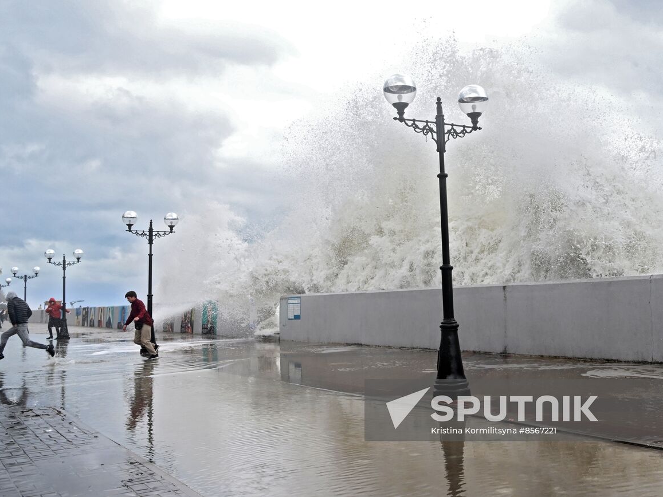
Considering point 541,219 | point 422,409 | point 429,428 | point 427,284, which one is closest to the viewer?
point 429,428

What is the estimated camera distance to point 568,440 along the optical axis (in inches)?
228

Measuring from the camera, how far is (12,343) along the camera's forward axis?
25037 mm

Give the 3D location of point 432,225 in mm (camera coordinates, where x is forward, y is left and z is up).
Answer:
(25505, -4037, 900)

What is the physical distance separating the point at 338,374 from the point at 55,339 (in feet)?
63.8

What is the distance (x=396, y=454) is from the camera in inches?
213

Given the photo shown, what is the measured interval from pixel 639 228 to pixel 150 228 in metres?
15.1

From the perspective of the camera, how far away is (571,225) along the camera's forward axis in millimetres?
16989

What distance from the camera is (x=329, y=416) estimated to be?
7.28m

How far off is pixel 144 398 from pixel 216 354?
25.7 ft

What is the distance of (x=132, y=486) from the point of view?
4682 mm

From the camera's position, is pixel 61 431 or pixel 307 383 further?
pixel 307 383

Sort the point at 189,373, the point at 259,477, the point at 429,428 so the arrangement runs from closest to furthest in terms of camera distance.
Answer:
the point at 259,477 < the point at 429,428 < the point at 189,373

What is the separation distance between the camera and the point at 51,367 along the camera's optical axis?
14.4 metres

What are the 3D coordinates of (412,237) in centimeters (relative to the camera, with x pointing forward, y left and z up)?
(2623, -331, 46)

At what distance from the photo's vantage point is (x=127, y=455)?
563 cm

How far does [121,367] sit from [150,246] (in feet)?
25.5

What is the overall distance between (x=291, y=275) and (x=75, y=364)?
588 inches

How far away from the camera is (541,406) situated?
24.3 feet

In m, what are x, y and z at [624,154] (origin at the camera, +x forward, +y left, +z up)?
(19.19, -8.79, 2.81)

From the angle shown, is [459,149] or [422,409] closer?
[422,409]

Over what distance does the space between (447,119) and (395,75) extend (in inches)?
700

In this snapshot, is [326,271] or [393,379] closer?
[393,379]
